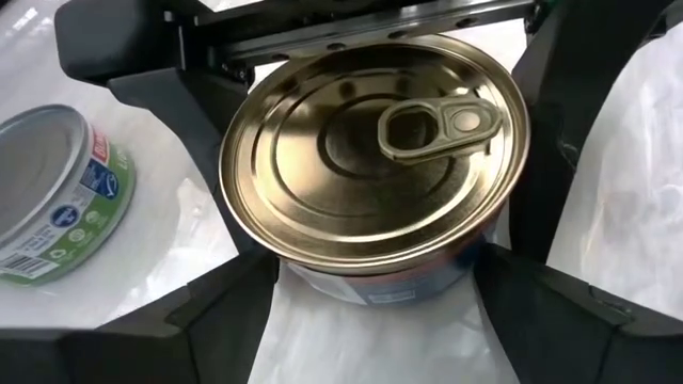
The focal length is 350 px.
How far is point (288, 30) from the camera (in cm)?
10.0
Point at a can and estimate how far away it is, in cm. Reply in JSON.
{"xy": [67, 172], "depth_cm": 13.8}
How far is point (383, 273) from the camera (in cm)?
7.9
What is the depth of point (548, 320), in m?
0.073
